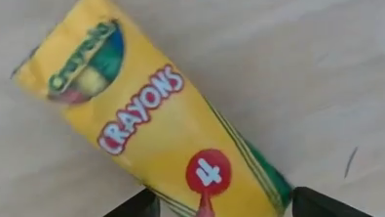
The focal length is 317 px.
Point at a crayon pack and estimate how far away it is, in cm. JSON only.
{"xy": [158, 124], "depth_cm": 9.3}
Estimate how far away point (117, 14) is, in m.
0.093
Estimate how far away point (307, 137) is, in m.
0.123
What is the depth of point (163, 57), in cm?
9.5
